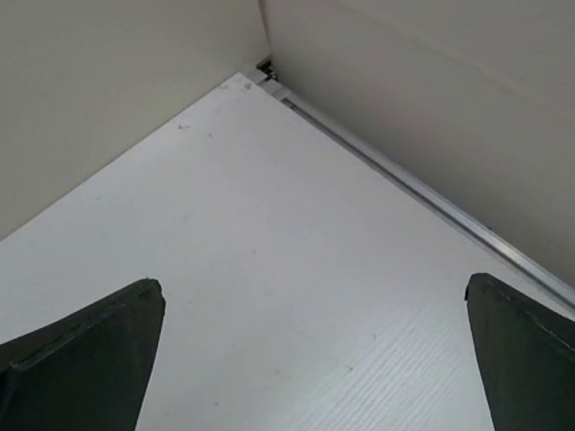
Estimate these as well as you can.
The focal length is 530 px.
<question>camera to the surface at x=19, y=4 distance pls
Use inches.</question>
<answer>19.2 inches</answer>
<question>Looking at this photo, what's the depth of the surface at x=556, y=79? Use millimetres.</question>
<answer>388 millimetres</answer>
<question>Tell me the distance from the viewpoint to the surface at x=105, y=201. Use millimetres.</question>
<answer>631 millimetres</answer>
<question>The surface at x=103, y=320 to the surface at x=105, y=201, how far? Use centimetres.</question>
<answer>54.4 centimetres</answer>
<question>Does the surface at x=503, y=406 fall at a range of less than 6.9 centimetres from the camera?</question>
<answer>no</answer>
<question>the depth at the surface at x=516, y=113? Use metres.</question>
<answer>0.444 metres</answer>
